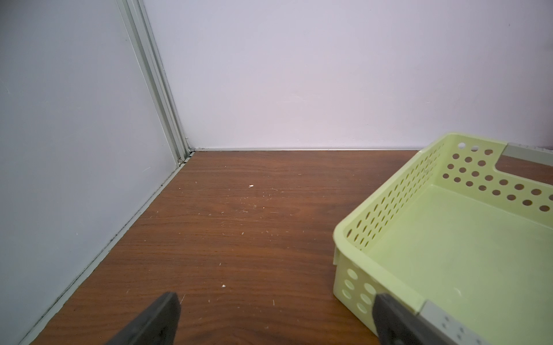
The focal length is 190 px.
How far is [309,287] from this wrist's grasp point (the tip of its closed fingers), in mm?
127

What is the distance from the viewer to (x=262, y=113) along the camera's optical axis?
17.94 inches

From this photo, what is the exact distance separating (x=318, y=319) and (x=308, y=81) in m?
0.399

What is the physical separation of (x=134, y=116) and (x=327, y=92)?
0.388 meters

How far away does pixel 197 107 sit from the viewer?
45.9cm

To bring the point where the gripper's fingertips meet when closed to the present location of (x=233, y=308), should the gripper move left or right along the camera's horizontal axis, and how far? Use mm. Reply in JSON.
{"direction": "left", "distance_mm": 43}

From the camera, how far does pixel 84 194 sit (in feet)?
0.913

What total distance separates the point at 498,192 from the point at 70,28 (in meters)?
0.625

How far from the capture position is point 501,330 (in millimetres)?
164

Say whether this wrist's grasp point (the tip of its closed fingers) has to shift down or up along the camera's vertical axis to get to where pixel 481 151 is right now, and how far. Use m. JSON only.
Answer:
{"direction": "up", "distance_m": 0.095}

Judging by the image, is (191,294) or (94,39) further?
(94,39)

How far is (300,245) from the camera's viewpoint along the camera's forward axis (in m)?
0.248

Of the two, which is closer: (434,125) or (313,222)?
(313,222)

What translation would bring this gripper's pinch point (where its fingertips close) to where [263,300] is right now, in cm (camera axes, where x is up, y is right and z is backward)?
(-6.0, -1.4, -10.2)

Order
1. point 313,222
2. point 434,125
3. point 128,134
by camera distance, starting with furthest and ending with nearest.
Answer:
1. point 434,125
2. point 128,134
3. point 313,222

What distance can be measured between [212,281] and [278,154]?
0.298m

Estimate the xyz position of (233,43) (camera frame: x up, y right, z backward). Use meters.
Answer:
(0.264, -0.085, -0.384)

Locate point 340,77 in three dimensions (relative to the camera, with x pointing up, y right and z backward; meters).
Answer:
(0.210, 0.132, -0.405)

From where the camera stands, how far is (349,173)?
0.374 meters

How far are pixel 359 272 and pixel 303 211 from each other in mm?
158

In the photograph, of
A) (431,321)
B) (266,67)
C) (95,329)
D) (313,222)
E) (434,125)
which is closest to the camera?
(431,321)

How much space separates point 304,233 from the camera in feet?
0.864

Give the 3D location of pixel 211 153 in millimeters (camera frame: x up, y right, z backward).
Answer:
(71, -158, -469)

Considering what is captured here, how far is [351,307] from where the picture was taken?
178 millimetres

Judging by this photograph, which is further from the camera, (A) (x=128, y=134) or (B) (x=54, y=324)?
(A) (x=128, y=134)

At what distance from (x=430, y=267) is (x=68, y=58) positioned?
511mm

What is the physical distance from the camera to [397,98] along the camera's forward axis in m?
0.419
